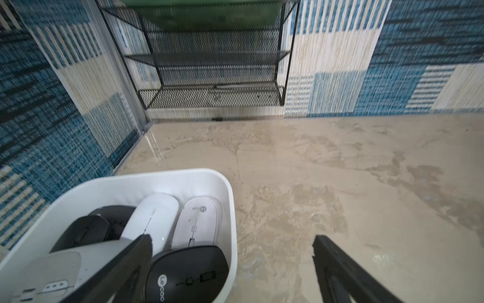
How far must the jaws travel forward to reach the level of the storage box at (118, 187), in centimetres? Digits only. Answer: 14.3
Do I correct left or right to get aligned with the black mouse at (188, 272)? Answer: left
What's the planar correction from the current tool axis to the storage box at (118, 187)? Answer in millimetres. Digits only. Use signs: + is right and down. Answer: (-179, 80)
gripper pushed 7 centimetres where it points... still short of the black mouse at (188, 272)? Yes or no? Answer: no
